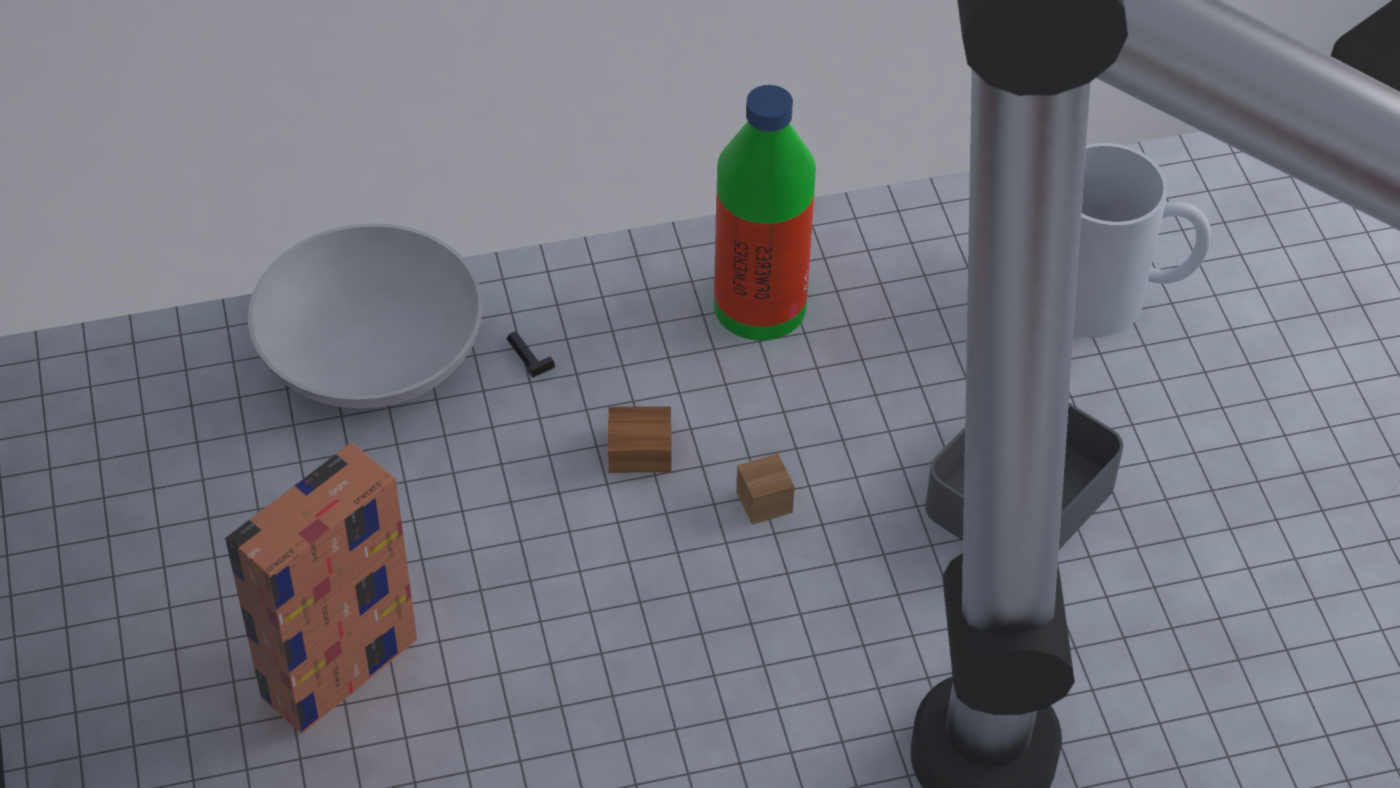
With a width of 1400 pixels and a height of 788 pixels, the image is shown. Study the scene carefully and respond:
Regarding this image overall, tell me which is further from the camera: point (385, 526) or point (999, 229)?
point (385, 526)

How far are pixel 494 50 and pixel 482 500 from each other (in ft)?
5.475

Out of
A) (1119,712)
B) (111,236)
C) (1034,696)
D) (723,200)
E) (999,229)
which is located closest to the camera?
(999,229)

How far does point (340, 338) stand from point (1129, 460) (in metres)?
0.546

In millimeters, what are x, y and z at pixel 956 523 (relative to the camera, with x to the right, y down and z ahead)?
(167, 84, 1644)

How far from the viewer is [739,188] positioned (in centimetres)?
165.3

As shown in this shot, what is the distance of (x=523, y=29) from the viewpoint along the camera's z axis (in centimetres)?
327.7

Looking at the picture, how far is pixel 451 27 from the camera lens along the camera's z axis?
3278 mm

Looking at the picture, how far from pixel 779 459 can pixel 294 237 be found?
1504 millimetres

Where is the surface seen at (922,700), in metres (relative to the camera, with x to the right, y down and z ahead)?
(0.135, 0.186, 1.537)

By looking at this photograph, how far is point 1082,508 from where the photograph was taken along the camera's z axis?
1.640m

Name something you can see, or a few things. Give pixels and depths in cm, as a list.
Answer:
- block (639, 439): 167.2 cm
- mug (1125, 244): 169.2 cm

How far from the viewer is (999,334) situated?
1203 mm

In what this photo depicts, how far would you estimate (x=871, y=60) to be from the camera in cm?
324.8

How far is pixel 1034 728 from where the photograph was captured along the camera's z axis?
1521 mm

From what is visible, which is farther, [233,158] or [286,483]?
[233,158]

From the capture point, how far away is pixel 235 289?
2986 mm

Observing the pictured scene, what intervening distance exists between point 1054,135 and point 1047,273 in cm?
9.0
